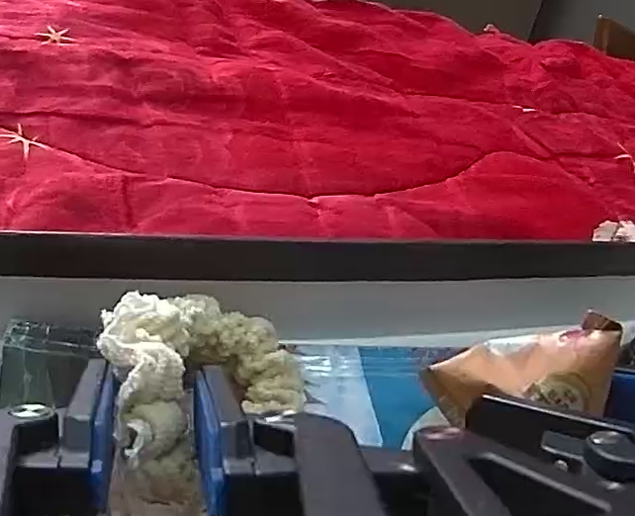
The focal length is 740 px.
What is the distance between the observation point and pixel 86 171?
0.27m

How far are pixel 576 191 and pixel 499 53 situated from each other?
0.17 metres

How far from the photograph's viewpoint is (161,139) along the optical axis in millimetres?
301

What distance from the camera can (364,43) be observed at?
43.5 cm

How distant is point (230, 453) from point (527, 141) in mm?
350

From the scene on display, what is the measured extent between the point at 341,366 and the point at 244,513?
0.13m

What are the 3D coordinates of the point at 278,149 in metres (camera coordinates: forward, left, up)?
(0.320, 0.017, 0.047)

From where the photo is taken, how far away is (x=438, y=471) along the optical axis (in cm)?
9.1

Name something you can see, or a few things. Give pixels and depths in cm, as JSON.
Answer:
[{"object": "red teddy-bear quilt", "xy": [129, 89], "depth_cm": 32.2}]

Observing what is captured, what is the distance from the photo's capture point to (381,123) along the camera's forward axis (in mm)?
362

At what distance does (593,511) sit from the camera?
0.261ft

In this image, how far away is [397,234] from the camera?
29.6 cm

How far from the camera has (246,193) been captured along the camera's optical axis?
28.8 cm

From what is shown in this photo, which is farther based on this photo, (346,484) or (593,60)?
(593,60)

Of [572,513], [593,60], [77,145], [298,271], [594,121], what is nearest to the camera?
[572,513]

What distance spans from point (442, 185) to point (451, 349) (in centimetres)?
11.8

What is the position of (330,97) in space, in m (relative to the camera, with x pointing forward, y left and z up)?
(0.363, -0.008, 0.080)

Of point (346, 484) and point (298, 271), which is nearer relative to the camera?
point (346, 484)
